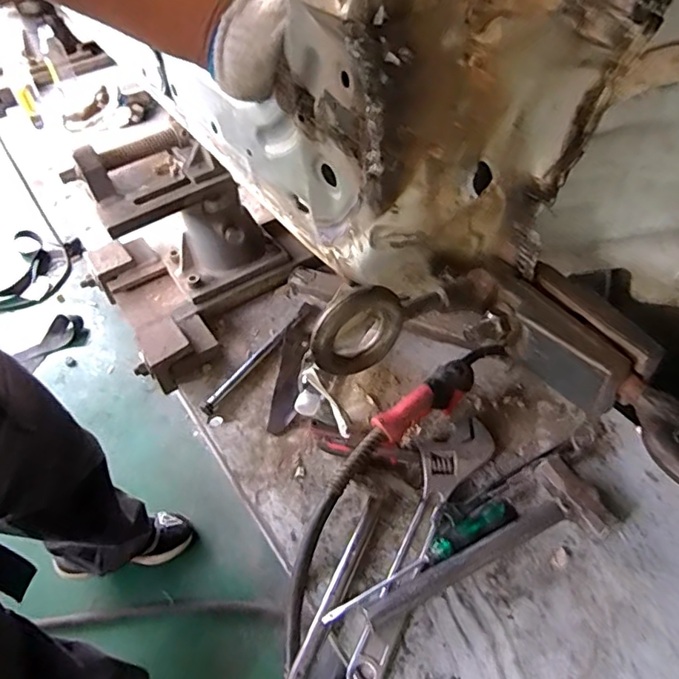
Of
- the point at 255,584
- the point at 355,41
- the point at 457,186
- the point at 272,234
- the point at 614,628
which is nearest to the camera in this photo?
the point at 355,41

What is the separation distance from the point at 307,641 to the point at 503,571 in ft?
0.797

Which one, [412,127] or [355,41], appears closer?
[355,41]

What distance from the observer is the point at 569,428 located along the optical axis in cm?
76.7

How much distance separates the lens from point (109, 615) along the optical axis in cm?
111.1

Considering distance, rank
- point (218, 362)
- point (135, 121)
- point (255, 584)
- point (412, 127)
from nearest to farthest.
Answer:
point (412, 127) < point (218, 362) < point (255, 584) < point (135, 121)

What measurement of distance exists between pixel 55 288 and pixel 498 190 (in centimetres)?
175.7

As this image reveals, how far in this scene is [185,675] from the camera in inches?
41.08

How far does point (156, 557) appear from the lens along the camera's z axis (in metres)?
1.181

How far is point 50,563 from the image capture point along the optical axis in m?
1.145

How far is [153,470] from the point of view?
133.1 cm

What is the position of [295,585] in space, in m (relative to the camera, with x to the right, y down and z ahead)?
(-0.053, 0.297, 0.658)

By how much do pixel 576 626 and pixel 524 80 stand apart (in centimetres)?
57.2

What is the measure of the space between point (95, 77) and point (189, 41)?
1.385 m

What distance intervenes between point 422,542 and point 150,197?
590mm

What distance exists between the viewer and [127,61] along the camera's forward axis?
1532 mm

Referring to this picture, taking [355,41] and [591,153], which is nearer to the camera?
[355,41]

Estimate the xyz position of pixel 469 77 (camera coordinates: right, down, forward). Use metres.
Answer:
(0.072, -0.145, 0.302)

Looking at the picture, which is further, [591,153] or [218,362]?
[218,362]

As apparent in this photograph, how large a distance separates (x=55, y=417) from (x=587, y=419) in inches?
28.80

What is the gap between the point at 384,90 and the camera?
0.300m

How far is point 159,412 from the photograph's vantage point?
4.847ft

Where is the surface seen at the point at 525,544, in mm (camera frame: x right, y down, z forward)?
(228, 250, 667)
